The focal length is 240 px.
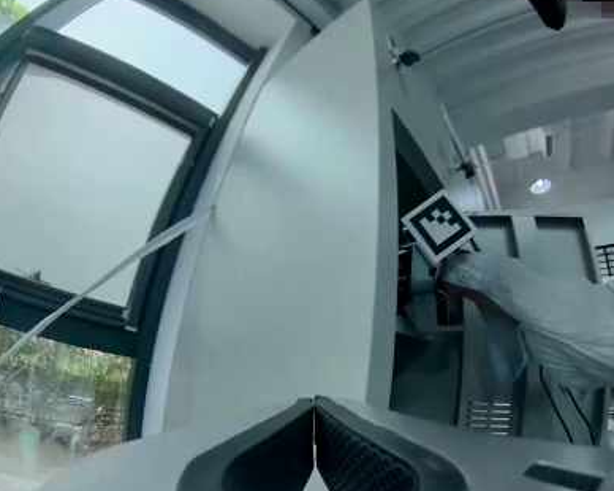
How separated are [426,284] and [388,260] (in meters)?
0.119

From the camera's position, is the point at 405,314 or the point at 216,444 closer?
the point at 216,444

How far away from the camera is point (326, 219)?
0.662 ft

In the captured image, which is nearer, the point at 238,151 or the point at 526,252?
the point at 526,252

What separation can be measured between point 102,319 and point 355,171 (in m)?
0.711

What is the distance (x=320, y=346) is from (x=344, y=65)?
37.6 centimetres

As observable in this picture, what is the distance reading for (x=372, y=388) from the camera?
0.120 metres

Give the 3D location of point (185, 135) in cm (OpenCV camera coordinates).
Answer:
(-48.6, -45.9, 89.0)

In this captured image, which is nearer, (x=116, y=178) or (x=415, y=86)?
(x=415, y=86)

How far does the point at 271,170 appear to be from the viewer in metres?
0.342

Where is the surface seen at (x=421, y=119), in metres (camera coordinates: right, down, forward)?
(0.183, -0.208, 0.352)

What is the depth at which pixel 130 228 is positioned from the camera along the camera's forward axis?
69.3cm

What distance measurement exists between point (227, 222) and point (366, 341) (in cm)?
34.2

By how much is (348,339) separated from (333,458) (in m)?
0.071

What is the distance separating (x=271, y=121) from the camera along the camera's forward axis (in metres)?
0.455

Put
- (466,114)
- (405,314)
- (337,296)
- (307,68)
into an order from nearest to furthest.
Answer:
(337,296), (405,314), (307,68), (466,114)

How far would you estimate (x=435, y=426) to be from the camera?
64 millimetres

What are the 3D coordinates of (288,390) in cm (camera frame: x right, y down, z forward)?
(-1.3, 10.6, 15.5)

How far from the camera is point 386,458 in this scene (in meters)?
0.052

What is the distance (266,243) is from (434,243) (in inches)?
7.23

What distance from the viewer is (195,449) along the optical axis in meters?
0.052

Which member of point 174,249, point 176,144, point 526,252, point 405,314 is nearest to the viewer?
point 405,314

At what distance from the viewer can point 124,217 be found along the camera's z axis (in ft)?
2.252
